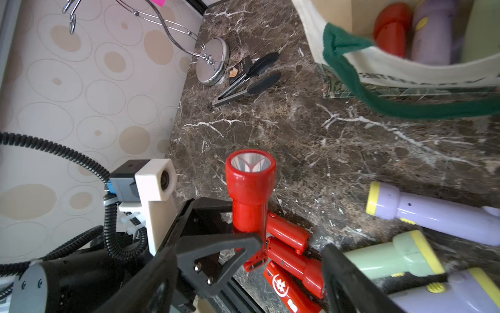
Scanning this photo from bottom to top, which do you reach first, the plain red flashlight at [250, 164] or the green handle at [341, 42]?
the plain red flashlight
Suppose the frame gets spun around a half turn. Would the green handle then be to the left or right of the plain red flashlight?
left
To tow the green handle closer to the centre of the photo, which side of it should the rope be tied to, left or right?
left
